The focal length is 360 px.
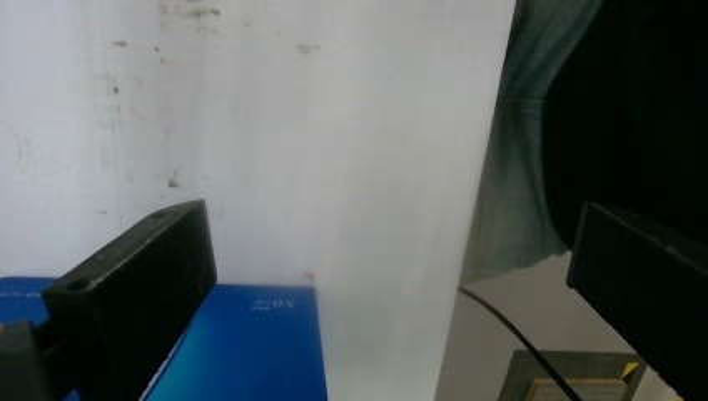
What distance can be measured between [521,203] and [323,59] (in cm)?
30.3

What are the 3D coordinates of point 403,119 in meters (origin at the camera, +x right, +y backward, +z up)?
(0.041, -0.295, 0.066)

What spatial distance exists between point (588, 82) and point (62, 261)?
1.670ft

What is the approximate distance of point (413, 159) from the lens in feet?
1.006

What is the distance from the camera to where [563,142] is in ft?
1.299

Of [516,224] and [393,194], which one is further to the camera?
[516,224]

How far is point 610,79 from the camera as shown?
13.86 inches

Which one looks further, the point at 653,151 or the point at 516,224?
the point at 516,224

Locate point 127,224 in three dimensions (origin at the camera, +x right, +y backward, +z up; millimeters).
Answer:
(-177, -282, -19)

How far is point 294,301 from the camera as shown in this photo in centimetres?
29.8

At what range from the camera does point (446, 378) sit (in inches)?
45.29

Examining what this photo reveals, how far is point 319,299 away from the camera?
33.0cm

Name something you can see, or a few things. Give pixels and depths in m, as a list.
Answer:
- blue box [242, 346]: 0.244 m

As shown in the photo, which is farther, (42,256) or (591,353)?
(591,353)

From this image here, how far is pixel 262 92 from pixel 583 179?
0.342m

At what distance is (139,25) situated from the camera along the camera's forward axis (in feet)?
0.809

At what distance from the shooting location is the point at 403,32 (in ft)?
0.903

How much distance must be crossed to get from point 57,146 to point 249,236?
0.152 metres
